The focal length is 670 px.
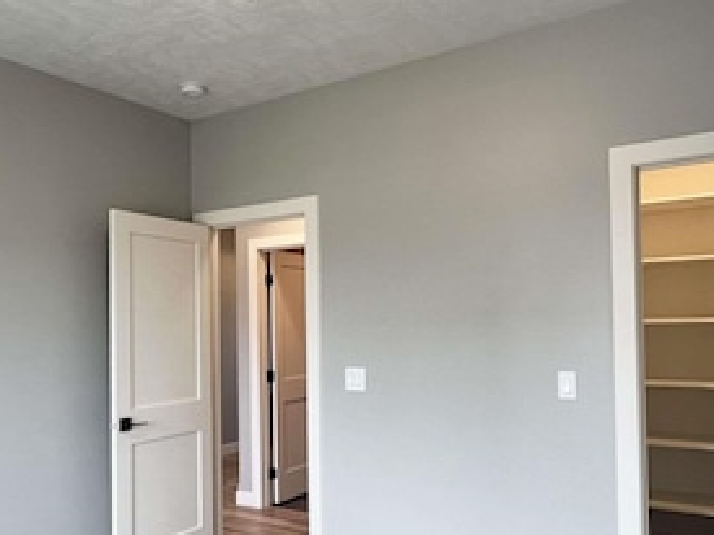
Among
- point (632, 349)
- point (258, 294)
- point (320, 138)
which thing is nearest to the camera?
point (632, 349)

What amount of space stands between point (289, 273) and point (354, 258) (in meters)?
2.27

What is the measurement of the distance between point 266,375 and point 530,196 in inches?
119

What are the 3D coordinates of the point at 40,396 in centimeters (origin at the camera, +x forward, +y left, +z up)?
(314, 158, -64)

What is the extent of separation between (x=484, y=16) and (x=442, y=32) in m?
0.21

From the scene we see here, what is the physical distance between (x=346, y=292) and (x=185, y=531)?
5.52ft

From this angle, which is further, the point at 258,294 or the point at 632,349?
the point at 258,294

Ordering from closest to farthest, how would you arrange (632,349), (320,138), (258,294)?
(632,349) < (320,138) < (258,294)

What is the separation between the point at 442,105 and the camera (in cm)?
330

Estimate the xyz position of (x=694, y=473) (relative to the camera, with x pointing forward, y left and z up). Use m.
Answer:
(4.19, -2.02, -1.27)

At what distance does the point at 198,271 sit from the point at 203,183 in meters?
0.56

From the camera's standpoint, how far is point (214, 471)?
396cm

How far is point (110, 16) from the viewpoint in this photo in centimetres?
277

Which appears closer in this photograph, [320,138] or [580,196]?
[580,196]

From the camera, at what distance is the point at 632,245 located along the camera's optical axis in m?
2.81

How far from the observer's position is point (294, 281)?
575 centimetres

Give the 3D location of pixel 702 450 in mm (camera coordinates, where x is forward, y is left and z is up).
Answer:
(4077, -1999, -1094)

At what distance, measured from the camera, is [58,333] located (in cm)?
326

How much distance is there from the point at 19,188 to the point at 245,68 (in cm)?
125

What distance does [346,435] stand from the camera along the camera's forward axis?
135 inches

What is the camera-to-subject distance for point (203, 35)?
3.00 metres

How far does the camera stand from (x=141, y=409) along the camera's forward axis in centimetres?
346

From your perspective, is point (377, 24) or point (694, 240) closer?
point (377, 24)
